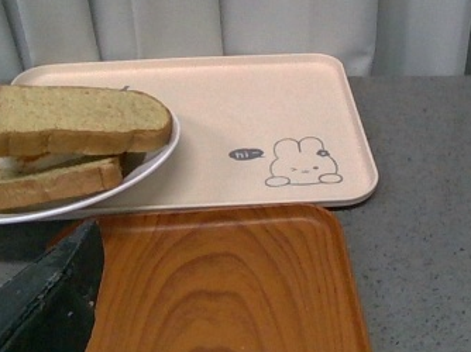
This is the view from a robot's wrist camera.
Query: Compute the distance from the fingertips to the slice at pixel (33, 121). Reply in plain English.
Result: It's 38.7 cm.
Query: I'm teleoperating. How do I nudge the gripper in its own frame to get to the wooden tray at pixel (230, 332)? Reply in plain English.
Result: 3.9 cm to the left, 23.8 cm down and 16.4 cm forward from the fingertips.
